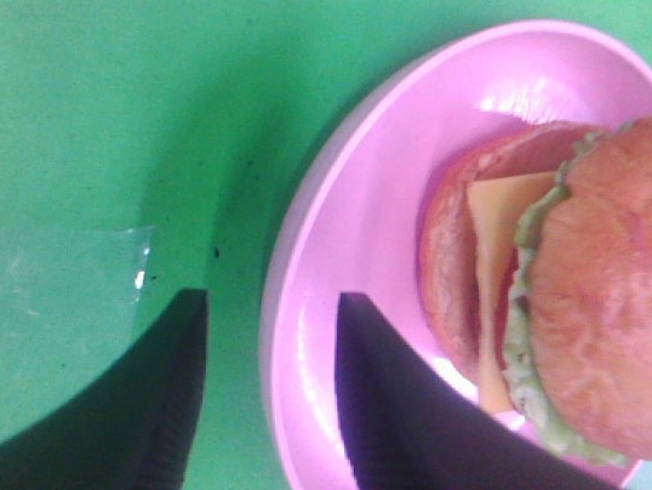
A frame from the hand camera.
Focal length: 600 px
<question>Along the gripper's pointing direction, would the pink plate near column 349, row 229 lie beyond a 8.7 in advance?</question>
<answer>No.</answer>
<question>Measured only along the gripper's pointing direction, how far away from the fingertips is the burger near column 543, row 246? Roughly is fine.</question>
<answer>The approach depth from the fingertips to the burger near column 543, row 246 is about 6 cm.</answer>
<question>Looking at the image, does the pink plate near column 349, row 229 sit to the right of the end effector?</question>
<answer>Yes.</answer>
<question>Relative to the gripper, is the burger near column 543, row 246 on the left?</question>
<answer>No.</answer>
